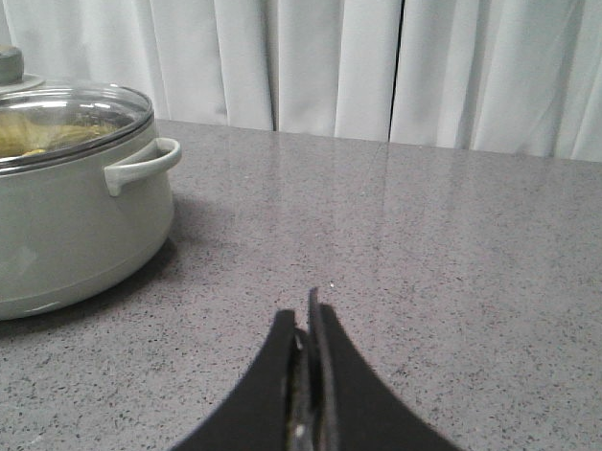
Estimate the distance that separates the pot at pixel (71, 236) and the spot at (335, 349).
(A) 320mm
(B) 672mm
(A)
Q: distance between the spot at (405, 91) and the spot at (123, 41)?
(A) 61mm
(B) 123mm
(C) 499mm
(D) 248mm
(C)
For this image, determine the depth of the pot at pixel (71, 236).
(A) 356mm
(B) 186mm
(A)
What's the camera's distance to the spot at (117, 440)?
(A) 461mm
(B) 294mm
(B)
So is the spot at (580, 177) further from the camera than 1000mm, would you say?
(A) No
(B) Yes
(A)
